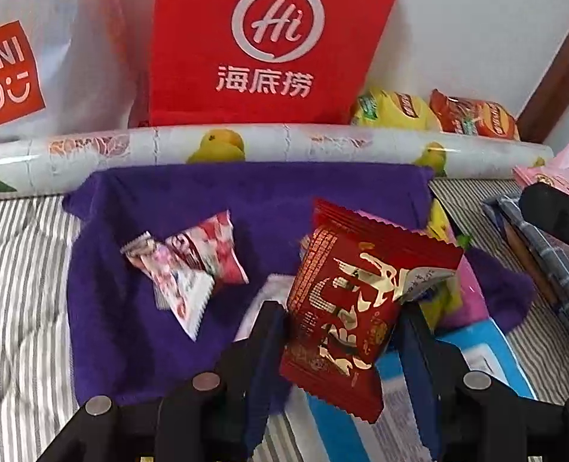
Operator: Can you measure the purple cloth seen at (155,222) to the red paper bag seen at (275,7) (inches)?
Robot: 8.4 inches
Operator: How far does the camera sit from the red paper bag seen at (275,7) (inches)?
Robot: 11.0 inches
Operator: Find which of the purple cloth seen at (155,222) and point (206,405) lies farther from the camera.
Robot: the purple cloth seen at (155,222)
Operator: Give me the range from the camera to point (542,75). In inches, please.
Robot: 21.4 inches
